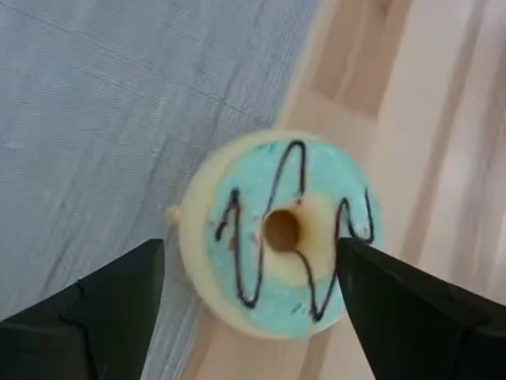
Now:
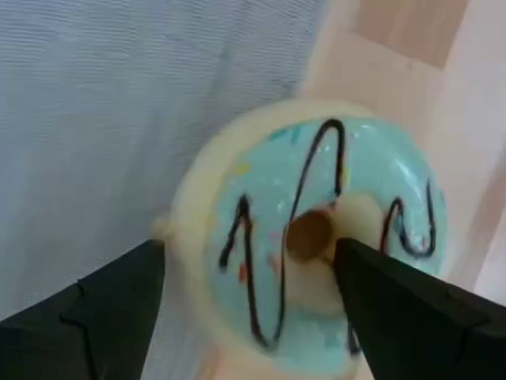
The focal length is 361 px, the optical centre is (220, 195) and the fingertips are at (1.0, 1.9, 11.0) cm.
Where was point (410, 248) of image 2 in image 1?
[355, 235]
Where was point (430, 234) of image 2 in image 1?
[370, 227]
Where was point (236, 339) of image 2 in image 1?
[225, 299]
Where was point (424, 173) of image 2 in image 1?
[363, 181]
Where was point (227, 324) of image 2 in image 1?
[219, 284]
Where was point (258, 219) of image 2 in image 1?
[245, 206]
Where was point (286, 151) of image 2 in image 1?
[265, 160]
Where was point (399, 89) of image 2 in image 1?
[345, 130]
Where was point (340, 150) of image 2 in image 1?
[303, 161]
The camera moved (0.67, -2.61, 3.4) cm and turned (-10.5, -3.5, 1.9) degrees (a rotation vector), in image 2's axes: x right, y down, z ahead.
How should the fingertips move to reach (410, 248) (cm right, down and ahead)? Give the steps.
Match in image 1: (355, 235)
Lens distortion: small
Corrected for the turn = (355, 235) rotated by (10.5, 3.5, -1.9) degrees = (381, 164)
Disparity in y = 164 - 248 = -84 px
Pixels from centre = 164 - 195 = -31 px
Depth = (focal length × move down - pixels from centre × move ahead) / disparity = (361 × (-2.61) - (-31) × 3.4) / (-84) = (-942.21 - (-105.4)) / (-84) = -836.81 / (-84) = 10.0 cm
Right of the camera = (x - centre x) × depth / focal length = (410 - 220) × 10.0 / 361 = 5.3 cm
Down from the camera = (y - centre y) × depth / focal length = (248 - 195) × 10.0 / 361 = 1.5 cm
Offset = (right, down, depth) - fingertips = (5.3, 1.5, 10.0) - (1.0, 1.9, 11.0) = (4.3, -0.4, -1.0) cm
Between the fingers? maybe
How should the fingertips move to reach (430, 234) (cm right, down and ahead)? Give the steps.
Match in image 1: (370, 227)
Lens distortion: small
Corrected for the turn = (370, 227) rotated by (10.5, 3.5, -1.9) degrees = (397, 155)
Disparity in y = 155 - 234 = -79 px
Pixels from centre = 155 - 195 = -40 px
Depth = (focal length × move down - pixels from centre × move ahead) / disparity = (361 × (-2.61) - (-40) × 3.4) / (-79) = (-942.21 - (-136)) / (-79) = -806.21 / (-79) = 10.2 cm
Right of the camera = (x - centre x) × depth / focal length = (430 - 220) × 10.2 / 361 = 5.9 cm
Down from the camera = (y - centre y) × depth / focal length = (234 - 195) × 10.2 / 361 = 1.1 cm
Offset = (right, down, depth) - fingertips = (5.9, 1.1, 10.2) - (1.0, 1.9, 11.0) = (4.9, -0.8, -0.8) cm
Between the fingers? maybe
